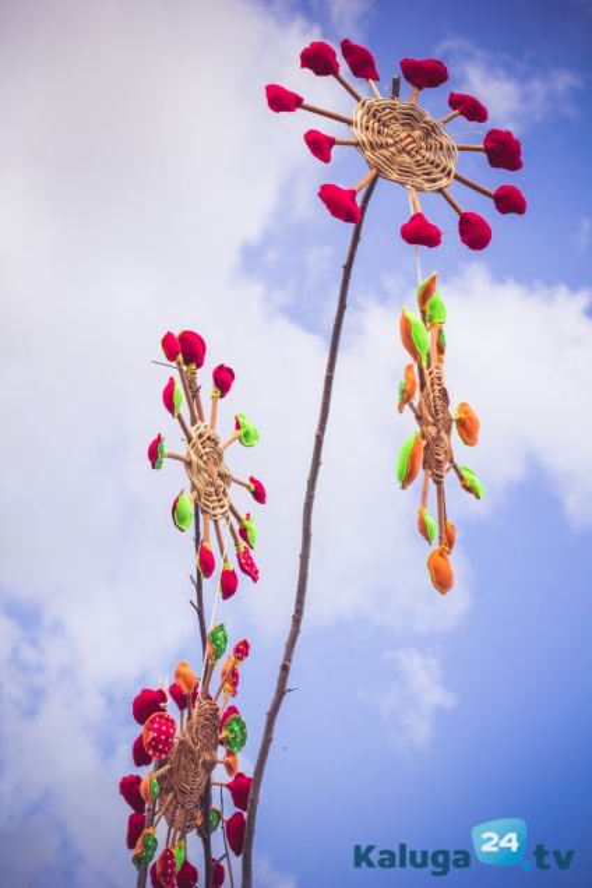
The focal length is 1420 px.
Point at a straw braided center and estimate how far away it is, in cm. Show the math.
Position in the image: (404, 144)
Opposite edges: (355, 108), (451, 178)
Size in the image = √((451 - 355)² + (178 - 108)²) = 119 px
Actual size ≈ 28.4 cm
Distance = focal length × actual size / size in the image = 1420 × 28.4 / 119 = 338.9 cm
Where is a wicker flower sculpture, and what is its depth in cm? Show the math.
Position in the image: (433, 426)
Opposite edges: (425, 281), (444, 591)
Size in the image = √((444 - 425)² + (591 - 281)²) = 311 px
Actual size ≈ 74.4 cm
Distance = focal length × actual size / size in the image = 1420 × 74.4 / 311 = 339.7 cm
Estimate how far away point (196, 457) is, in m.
3.696
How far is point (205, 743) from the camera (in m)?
3.544
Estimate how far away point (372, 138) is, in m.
3.351
